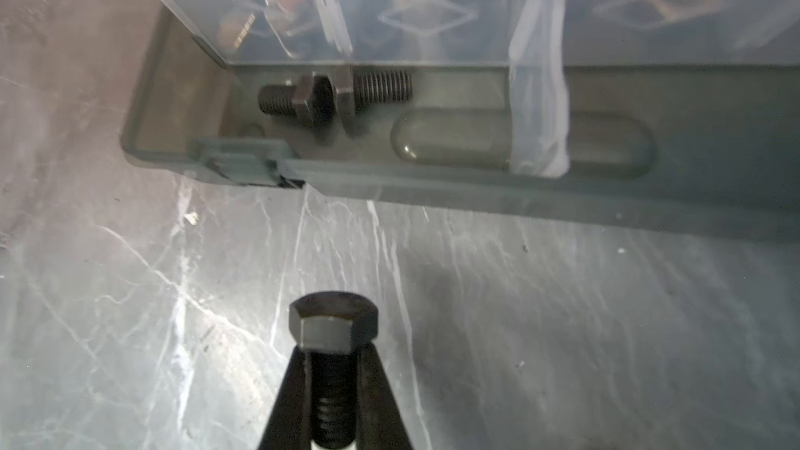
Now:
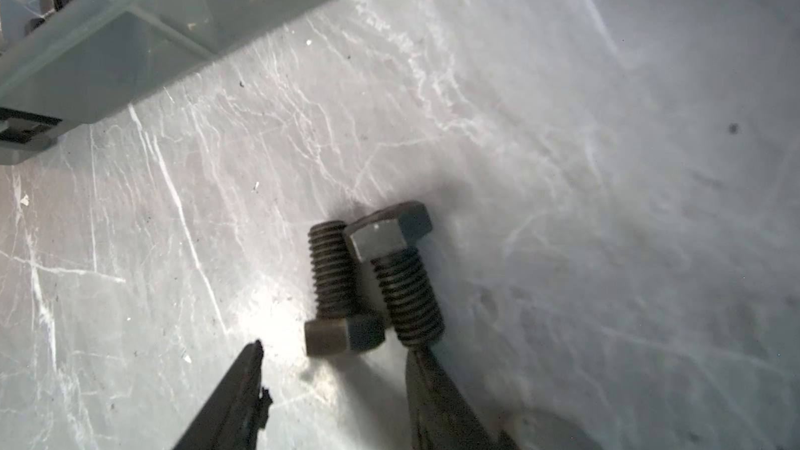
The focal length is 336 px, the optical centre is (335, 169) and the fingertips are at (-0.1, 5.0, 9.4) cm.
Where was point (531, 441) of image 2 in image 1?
out of view
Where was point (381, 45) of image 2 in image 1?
[713, 301]
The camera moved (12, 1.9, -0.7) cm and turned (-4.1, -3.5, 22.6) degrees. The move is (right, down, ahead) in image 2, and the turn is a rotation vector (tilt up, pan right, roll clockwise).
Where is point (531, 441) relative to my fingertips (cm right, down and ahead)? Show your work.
In image 1: out of view, so can't triangulate
Depth by eye ≈ 7.4 cm
Right of the camera ≈ 4.4 cm
Down from the camera ≈ 5.7 cm
From the fingertips = (right, down, depth) − fingertips = (4.4, 5.7, 7.4) − (-0.1, 5.0, 9.4) = (4.5, 0.7, -2.0) cm
Would closing now pinch that exact spot? maybe
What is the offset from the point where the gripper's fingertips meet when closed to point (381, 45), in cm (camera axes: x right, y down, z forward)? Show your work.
In image 1: (713, 301)
Lens distortion: small
With the camera's turn undone = (713, 301) rotated by (4.1, 3.5, -22.6) degrees = (778, 115)
Disparity in x = 778 − 381 = 397 px
Pixels from centre = 778 − 335 = 443 px
Depth = (focal length × move right − pixels from centre × move ahead) / disparity = (336 × 12 − 443 × (-0.7)) / 397 = (4032 − (-310.1)) / 397 = 4342.1 / 397 = 10.9 cm
Right of the camera ≈ 1.5 cm
Down from the camera ≈ -3.8 cm
From the fingertips = (right, down, depth) − fingertips = (1.5, -3.8, 10.9) − (-0.1, 5.0, 9.4) = (1.6, -8.8, 1.5) cm
Would closing now pinch that exact spot? no
